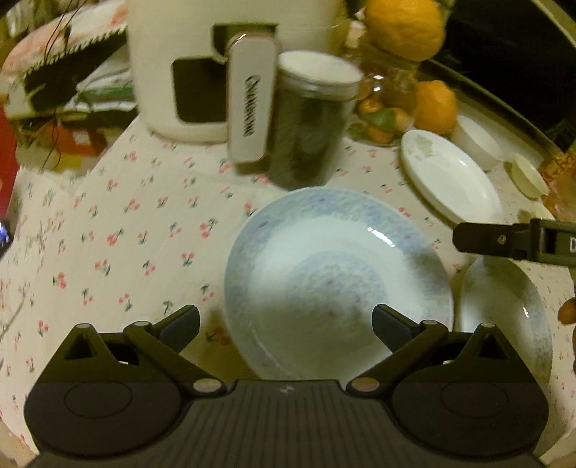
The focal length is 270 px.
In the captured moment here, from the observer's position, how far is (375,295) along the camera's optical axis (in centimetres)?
20.6

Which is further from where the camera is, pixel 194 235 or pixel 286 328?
pixel 194 235

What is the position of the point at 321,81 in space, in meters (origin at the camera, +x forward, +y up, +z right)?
(0.162, 0.114, 0.024)

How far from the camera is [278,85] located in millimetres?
175

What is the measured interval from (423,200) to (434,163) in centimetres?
9.1

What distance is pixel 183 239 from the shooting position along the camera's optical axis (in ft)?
0.697

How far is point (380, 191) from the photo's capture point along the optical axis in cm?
28.0

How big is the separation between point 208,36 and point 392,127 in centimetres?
24.6

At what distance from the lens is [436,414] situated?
1.72 inches

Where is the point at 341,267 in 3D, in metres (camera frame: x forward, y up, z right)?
(0.214, -0.018, 0.044)

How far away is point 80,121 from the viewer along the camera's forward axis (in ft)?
1.714

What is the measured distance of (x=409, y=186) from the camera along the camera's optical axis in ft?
0.965

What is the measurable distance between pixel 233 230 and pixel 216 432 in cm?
19.0

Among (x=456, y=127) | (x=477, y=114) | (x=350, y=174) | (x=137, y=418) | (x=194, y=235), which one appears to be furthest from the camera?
(x=477, y=114)

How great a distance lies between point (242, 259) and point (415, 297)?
146mm

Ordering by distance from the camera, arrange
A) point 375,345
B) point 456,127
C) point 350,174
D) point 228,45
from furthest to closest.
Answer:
point 456,127, point 350,174, point 375,345, point 228,45

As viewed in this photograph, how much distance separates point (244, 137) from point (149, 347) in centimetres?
18.2

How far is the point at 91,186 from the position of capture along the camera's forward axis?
226 millimetres

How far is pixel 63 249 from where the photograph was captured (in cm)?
18.5

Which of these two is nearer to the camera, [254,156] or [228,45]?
[228,45]

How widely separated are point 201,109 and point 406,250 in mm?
237

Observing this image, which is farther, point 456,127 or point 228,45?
point 456,127

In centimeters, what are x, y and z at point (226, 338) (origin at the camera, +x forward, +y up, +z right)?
(17.7, -6.6, -4.2)
